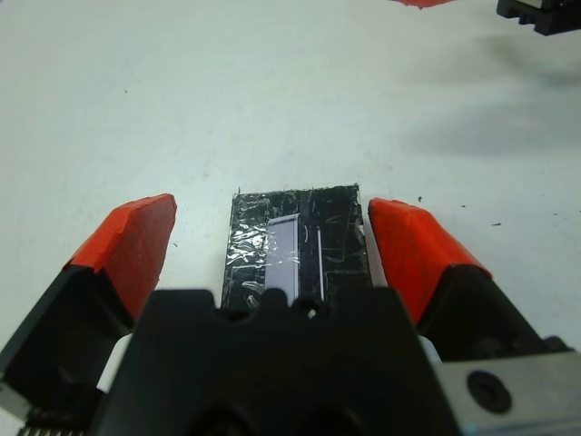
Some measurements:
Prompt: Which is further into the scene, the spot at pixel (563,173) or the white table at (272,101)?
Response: white table at (272,101)

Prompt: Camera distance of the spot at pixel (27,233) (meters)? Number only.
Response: 0.151

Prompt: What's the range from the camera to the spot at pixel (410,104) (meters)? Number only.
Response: 0.153

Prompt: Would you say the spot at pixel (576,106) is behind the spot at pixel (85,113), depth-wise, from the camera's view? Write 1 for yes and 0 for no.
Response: 0

